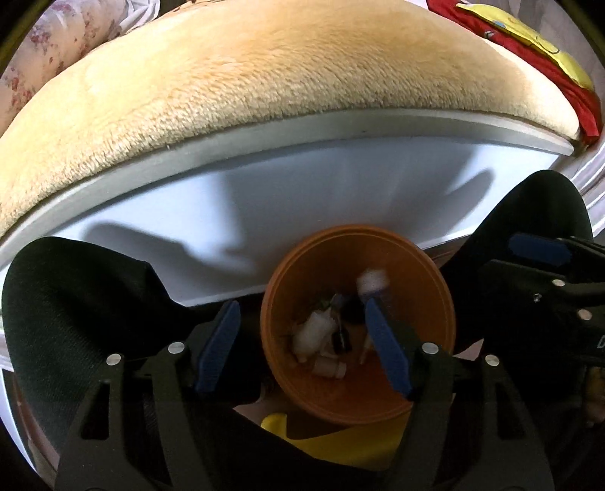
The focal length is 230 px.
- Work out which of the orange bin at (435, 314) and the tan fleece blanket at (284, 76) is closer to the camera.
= tan fleece blanket
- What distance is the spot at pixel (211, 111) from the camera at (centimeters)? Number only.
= 8.3
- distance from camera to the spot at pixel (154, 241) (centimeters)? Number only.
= 20.5
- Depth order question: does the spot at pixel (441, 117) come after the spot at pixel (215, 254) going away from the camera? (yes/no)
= No.
